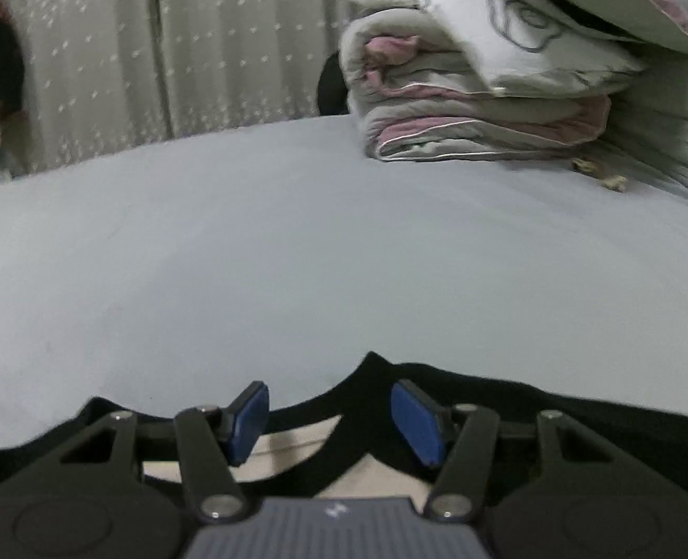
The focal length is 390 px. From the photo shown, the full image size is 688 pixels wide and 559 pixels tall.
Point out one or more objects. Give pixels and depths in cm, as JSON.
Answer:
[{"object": "grey bed", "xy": [275, 253], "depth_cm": 33.4}, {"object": "black garment", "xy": [606, 421], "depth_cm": 14.7}]

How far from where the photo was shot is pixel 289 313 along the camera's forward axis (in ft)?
0.845

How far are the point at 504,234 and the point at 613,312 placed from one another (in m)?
0.138

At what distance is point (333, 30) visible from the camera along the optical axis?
71.78 inches

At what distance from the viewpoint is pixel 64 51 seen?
1520 millimetres

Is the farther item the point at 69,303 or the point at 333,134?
the point at 333,134

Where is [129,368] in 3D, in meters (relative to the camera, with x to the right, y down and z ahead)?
(-0.134, 0.054, 0.214)

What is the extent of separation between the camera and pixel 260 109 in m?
1.970

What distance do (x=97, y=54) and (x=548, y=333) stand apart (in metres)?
2.415

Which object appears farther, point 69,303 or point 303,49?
point 303,49

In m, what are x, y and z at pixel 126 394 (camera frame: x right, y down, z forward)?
(-0.126, 0.065, 0.195)

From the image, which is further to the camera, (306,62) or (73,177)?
(306,62)

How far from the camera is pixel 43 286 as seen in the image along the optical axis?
1.025 ft

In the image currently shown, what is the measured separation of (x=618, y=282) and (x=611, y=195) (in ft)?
0.853

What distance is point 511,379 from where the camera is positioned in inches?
7.62

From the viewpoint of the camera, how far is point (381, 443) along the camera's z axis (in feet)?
0.521

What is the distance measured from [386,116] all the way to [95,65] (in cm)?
199.8

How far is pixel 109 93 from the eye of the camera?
1724 mm
